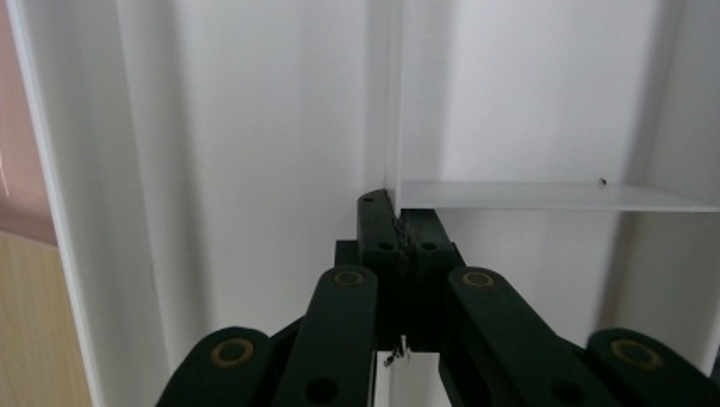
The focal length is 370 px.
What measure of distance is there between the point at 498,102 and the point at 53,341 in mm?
441

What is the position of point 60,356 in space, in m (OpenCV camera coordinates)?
(-0.292, 0.150, 0.357)

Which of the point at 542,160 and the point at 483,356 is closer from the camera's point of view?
the point at 483,356

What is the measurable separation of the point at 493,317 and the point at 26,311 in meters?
0.448

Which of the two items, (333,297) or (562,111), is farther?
(562,111)

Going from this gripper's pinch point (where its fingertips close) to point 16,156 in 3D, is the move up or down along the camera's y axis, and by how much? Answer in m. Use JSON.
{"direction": "up", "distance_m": 0.035}

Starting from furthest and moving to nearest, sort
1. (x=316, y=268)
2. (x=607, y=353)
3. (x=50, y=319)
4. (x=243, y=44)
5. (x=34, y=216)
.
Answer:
(x=50, y=319) → (x=34, y=216) → (x=316, y=268) → (x=243, y=44) → (x=607, y=353)

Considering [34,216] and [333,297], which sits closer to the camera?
[333,297]

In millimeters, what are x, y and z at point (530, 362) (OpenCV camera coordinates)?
(25, 23, 53)

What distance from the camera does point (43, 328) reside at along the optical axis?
13.76 inches

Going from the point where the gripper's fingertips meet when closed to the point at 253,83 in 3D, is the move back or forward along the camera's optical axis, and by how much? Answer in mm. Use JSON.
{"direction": "forward", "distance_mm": 52}

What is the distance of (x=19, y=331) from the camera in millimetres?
353

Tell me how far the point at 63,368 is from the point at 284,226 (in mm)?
347

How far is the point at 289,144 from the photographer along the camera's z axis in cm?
17.2

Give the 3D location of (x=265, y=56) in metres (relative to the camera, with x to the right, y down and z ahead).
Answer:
(-0.042, -0.065, 0.163)

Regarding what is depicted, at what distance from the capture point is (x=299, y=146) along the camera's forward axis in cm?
17.2

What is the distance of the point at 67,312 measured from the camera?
342 millimetres

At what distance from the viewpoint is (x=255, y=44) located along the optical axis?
162 mm

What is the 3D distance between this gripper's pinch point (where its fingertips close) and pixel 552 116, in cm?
10.3

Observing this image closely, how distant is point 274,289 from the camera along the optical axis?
0.188 metres

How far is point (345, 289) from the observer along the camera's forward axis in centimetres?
7.1

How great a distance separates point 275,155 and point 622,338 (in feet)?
0.484

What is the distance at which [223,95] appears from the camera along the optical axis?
0.167 metres

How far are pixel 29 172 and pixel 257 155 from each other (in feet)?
0.490

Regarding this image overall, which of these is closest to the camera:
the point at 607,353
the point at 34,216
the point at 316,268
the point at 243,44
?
the point at 607,353

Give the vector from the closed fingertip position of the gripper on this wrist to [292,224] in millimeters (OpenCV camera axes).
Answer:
(-42, 3, 67)
